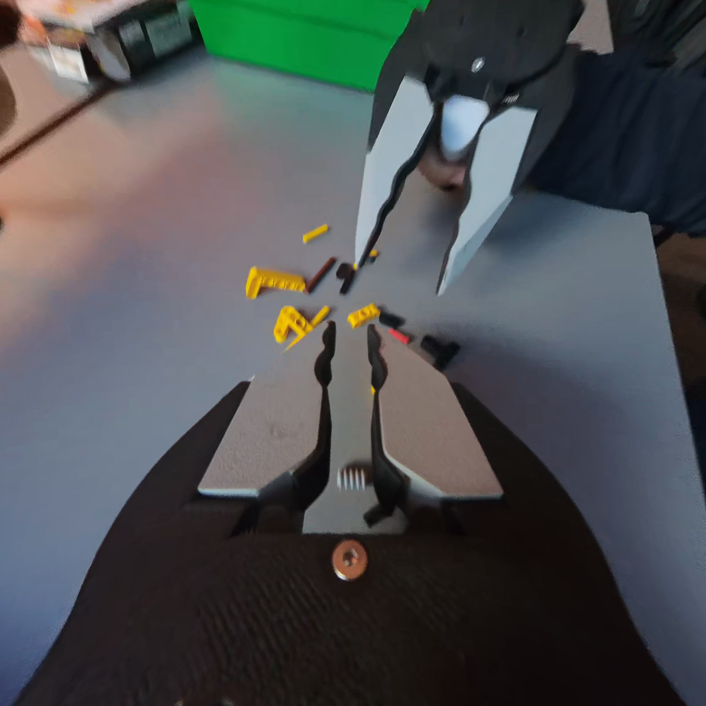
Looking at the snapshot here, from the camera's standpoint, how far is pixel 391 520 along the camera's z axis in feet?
0.517

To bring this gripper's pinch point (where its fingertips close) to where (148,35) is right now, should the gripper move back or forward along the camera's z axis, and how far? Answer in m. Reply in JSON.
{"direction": "forward", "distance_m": 0.190}

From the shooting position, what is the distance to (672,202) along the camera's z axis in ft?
0.860

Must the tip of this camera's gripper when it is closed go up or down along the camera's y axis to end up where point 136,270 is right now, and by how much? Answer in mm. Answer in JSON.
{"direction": "up", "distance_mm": 48}

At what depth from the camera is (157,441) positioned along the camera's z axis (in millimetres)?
172

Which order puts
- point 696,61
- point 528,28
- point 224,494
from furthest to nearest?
point 696,61
point 528,28
point 224,494

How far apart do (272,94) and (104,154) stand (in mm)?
194

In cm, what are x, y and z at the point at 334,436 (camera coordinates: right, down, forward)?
(-1.1, 5.0, 17.7)

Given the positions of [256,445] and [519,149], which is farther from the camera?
[519,149]

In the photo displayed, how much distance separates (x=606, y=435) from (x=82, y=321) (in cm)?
35.1

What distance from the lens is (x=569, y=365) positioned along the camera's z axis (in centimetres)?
20.3

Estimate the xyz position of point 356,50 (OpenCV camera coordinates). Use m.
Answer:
(0.004, -0.331, 0.325)

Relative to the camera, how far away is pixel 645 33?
677mm

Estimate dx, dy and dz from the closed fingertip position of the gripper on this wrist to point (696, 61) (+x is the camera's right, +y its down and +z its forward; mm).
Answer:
(750, -620, 494)

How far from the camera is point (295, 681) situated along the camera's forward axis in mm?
38

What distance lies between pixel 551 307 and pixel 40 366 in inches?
13.98

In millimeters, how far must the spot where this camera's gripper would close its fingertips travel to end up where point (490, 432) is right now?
90

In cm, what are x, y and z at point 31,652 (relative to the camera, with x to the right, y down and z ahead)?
(-14.1, 13.2, 13.0)

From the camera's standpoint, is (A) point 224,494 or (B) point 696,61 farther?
(B) point 696,61

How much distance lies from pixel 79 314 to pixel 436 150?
276 mm

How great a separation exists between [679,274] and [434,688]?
180.9 cm

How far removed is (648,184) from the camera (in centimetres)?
25.6

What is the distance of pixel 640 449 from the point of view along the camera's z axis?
17.9cm

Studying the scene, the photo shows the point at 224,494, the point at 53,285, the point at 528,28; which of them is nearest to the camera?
the point at 224,494

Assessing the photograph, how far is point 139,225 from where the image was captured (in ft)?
0.813

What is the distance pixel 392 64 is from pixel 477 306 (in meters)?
0.156
